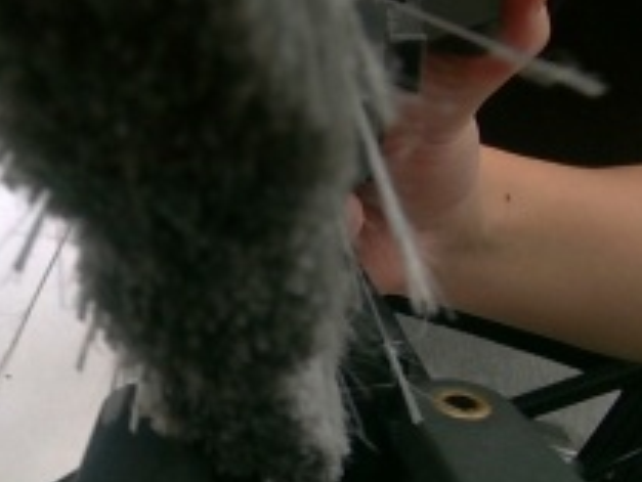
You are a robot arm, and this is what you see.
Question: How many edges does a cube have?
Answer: twelve

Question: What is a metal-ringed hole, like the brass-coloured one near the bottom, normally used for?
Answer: passing a cord or fastener through

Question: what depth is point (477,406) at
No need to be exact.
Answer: Estimated at 0.08 m.

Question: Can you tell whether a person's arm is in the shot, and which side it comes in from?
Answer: Yes, a bare arm comes in from the right side.

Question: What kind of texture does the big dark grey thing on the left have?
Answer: fuzzy and furry

